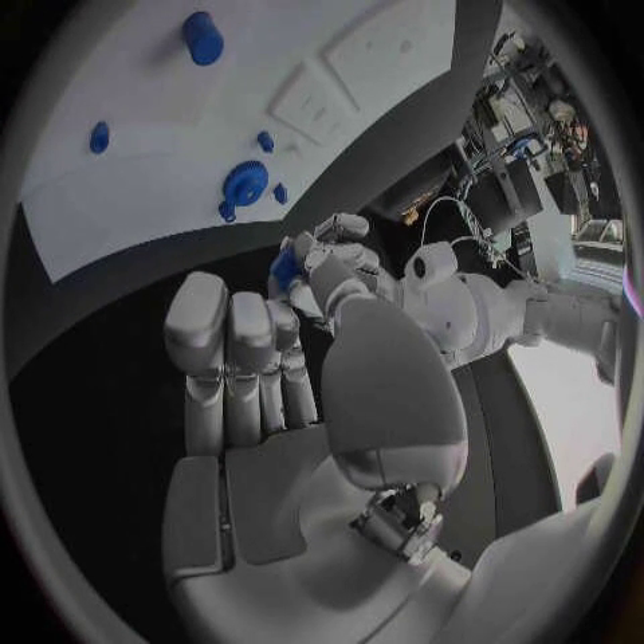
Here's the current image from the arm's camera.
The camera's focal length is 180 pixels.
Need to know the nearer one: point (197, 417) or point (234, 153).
point (197, 417)
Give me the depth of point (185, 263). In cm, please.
27.7 cm
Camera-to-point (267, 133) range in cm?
14.9 cm
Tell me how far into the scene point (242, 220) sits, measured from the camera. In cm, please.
27.6 cm
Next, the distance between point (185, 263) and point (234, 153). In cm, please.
20.8 cm
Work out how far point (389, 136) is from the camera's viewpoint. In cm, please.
26.4 cm
